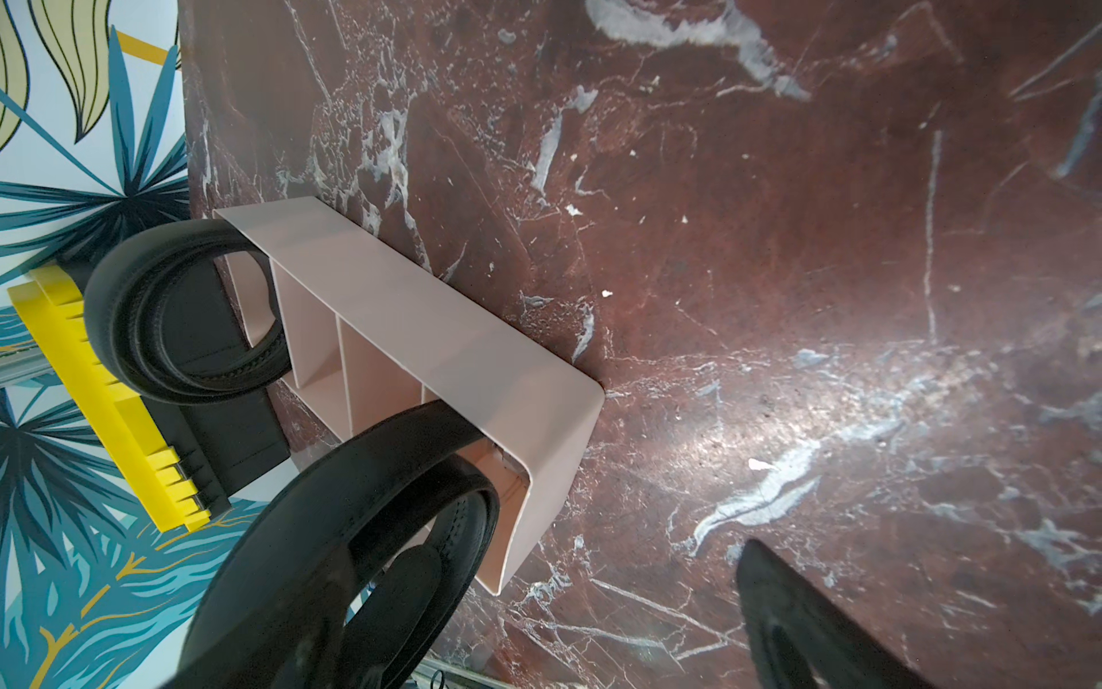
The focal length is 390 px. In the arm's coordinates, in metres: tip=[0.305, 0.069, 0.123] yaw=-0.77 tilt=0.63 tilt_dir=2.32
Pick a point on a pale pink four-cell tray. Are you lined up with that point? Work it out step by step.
Pale pink four-cell tray: pixel (392, 343)
Spot straight below the gripper: (690, 367)
Offset right in the image ≈ -0.132 m
Offset up in the image ≈ 0.000 m
Image right, in the arm's axes = (cos(yaw), sin(yaw)) = (cos(-0.77), sin(-0.77)) = (0.718, -0.696)
Image up, in the arm's axes = (-sin(yaw), cos(yaw)) = (0.696, 0.718)
Move = offset right × image right + offset up × image up = -0.132 × (0.718, -0.696) + 0.000 × (0.696, 0.718) = (-0.095, 0.092) m
Target = tip + move = (0.305, 0.069) + (-0.095, 0.092) = (0.210, 0.161) m
Distance to move = √((-0.095)² + 0.092²) = 0.132 m
Lined up (within 0.02 m)? 0.132 ≥ 0.02, so no
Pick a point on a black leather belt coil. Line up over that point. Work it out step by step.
Black leather belt coil: pixel (132, 283)
Spot straight below the gripper: (690, 367)
Offset right in the image ≈ -0.270 m
Offset up in the image ≈ 0.021 m
Image right, in the arm's axes = (cos(yaw), sin(yaw)) = (cos(-0.77), sin(-0.77)) = (0.718, -0.696)
Image up, in the arm's axes = (-sin(yaw), cos(yaw)) = (0.696, 0.718)
Move = offset right × image right + offset up × image up = -0.270 × (0.718, -0.696) + 0.021 × (0.696, 0.718) = (-0.179, 0.203) m
Target = tip + move = (0.305, 0.069) + (-0.179, 0.203) = (0.126, 0.272) m
Distance to move = √((-0.179)² + 0.203²) = 0.271 m
Lined up before the move (within 0.02 m)? 0.271 ≥ 0.02, so no
